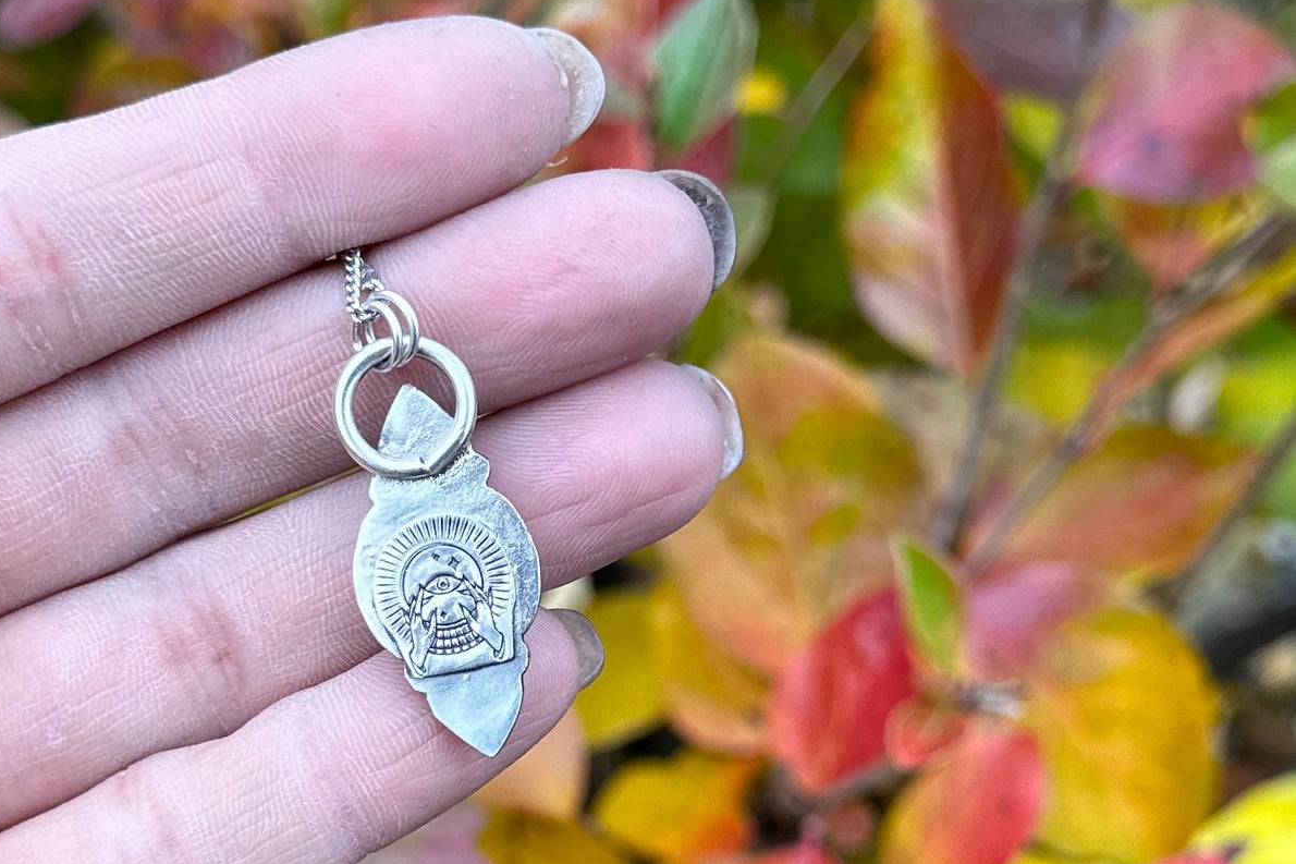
Q1. How far is it from the large round silver ring at (405, 460) over to the silver pendant at (440, 558)? Report lengths in centimetres. Answer in JSON.
A1. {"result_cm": 1.1}

Q2. Find the depth of the large round silver ring at (405, 460). Report lengths in centimetres. Answer in JSON.
A2. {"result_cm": 19.2}

Q3. how far is it the spot at (695, 443) to the spot at (616, 141)
Report lengths in centimetres. Answer in JSON.
A3. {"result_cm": 3.5}

Q4. From the camera, how far is the silver pendant at (440, 558)? Report lengths in centimetres. Answer in JSON.
A4. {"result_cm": 18.7}

